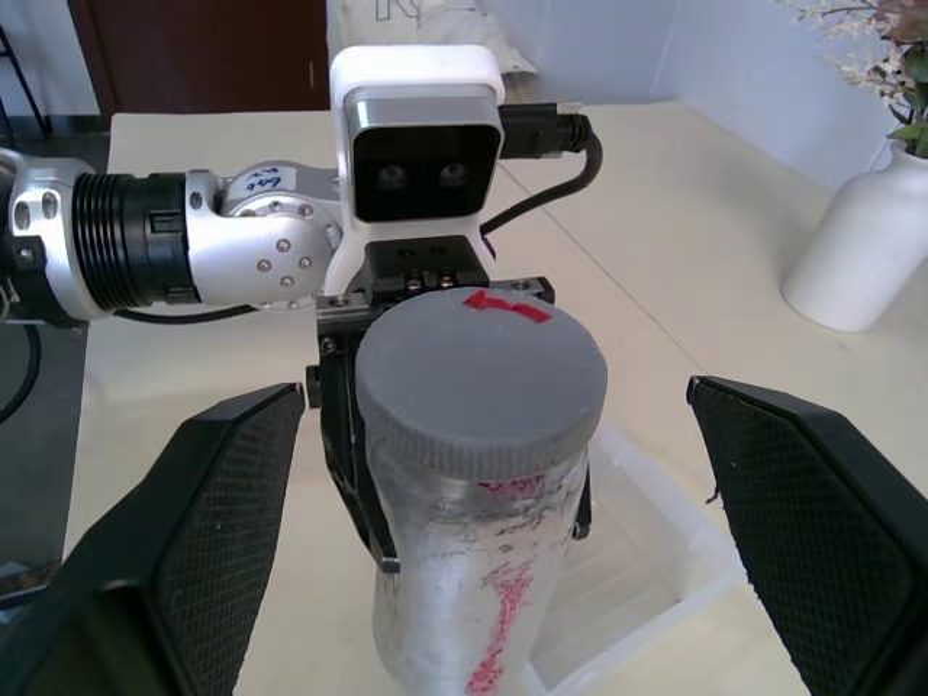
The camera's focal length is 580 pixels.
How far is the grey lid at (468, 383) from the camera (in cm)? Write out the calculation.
True span: about 4.2 cm
Edges: (357, 377), (605, 392)
Span in pixels = sqrt((605 - 357)^2 + (392 - 377)^2) = 248 px
Distance from the camera = focal length * true span / span in pixels = 580 * 4.2 / 248 = 9.8 cm
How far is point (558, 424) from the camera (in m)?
0.092
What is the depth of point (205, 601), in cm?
6.5
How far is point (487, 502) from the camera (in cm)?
9.6
